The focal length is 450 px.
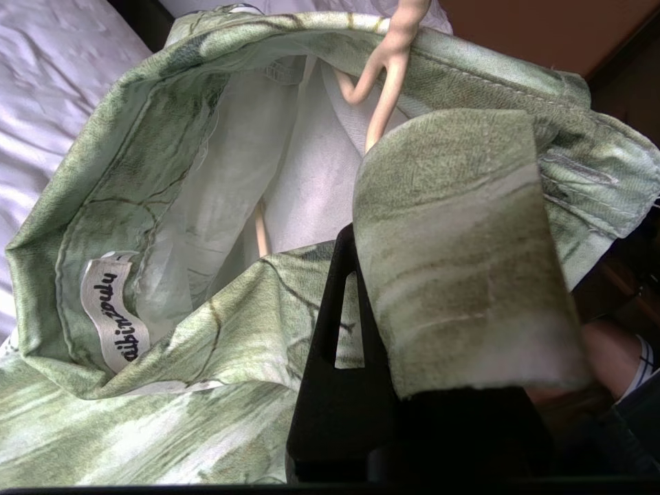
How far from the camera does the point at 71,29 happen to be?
0.718 m

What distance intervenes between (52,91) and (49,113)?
50 millimetres

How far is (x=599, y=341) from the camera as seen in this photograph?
3.691 ft

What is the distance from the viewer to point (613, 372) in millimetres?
1119

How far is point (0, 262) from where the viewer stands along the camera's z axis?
0.432 metres

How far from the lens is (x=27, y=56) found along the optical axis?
62.9cm

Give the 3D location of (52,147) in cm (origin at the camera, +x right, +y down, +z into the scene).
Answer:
(-34.0, -12.3, 55.0)

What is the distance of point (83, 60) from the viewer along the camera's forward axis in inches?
27.02

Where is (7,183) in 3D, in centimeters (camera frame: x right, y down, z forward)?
(-34.7, -6.9, 48.4)

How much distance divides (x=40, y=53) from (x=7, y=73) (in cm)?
7.7

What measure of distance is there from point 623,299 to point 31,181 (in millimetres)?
1002

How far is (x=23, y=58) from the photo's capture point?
0.621 m

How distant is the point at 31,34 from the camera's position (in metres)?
0.661

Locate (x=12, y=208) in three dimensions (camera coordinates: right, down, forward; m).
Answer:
(-0.332, -0.041, 0.470)

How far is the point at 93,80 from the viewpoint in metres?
0.668
